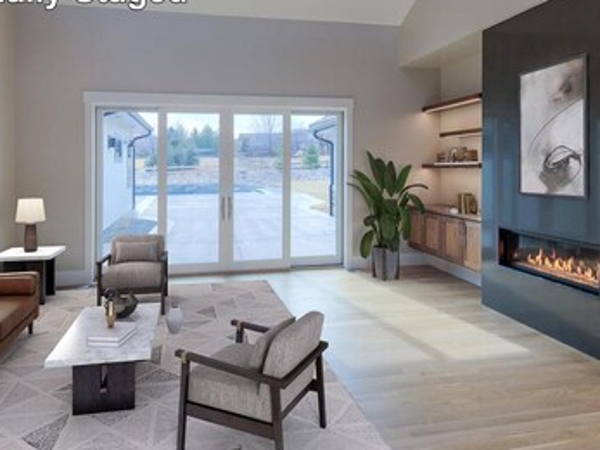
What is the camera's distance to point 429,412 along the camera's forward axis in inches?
127

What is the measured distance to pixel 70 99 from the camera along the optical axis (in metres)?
6.72

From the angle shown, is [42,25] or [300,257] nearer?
[42,25]

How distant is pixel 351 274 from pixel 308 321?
4.89 metres

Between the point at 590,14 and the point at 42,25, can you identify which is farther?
the point at 42,25

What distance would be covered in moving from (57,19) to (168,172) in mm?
2484

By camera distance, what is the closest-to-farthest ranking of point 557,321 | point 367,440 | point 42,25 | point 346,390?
point 367,440 < point 346,390 < point 557,321 < point 42,25

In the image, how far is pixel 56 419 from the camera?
3095 mm

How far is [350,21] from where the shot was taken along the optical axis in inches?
297

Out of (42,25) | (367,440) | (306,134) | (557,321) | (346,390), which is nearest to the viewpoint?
(367,440)

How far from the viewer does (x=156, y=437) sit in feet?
9.51

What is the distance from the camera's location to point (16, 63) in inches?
256

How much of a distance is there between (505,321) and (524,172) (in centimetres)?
151

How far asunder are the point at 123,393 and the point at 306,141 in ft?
17.6

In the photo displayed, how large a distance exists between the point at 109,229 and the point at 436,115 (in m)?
5.32

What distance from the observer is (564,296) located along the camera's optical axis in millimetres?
4565

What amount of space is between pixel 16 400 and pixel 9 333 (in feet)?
2.29

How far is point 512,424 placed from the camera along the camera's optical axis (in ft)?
10.1

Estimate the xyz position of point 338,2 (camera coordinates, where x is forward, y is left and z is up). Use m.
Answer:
(7.11, -0.52, 3.15)

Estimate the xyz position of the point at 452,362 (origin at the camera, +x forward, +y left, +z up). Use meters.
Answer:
(4.09, -1.21, -1.10)

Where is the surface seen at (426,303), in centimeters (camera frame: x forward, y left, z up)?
(592, -145, -91)

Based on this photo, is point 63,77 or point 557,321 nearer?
point 557,321

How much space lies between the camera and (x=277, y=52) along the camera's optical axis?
292 inches
